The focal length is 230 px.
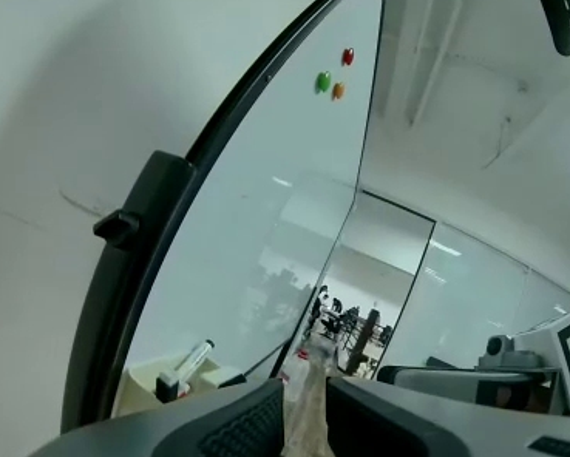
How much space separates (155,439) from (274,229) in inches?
13.26

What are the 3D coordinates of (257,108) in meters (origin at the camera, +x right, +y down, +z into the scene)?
(-0.027, -0.114, 0.215)

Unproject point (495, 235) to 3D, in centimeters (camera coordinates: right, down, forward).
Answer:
(231.1, -1.2, 203.8)

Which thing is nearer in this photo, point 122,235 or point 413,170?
point 122,235

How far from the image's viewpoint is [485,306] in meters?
1.860

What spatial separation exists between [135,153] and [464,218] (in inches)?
114.12

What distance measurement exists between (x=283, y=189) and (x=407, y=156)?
9.031ft

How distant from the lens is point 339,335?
3.497 meters

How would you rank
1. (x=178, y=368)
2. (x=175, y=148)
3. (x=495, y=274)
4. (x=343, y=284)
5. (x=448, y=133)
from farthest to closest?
(x=343, y=284), (x=448, y=133), (x=495, y=274), (x=178, y=368), (x=175, y=148)

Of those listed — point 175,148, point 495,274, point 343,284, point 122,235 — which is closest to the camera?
point 122,235

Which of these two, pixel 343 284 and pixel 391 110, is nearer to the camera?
pixel 391 110

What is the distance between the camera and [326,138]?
0.441 metres

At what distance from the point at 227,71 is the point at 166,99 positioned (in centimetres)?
6.2

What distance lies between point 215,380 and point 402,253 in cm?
291.1

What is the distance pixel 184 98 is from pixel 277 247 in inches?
12.13

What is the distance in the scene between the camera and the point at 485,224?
209.8 centimetres

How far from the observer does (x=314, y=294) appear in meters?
1.397

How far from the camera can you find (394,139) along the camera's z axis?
2655 mm

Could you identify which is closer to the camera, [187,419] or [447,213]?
[187,419]

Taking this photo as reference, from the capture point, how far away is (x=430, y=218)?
2263 millimetres

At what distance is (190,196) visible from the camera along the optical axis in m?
0.173

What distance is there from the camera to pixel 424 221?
230.7 centimetres

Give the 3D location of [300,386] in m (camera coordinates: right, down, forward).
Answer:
(0.142, 1.605, 2.026)
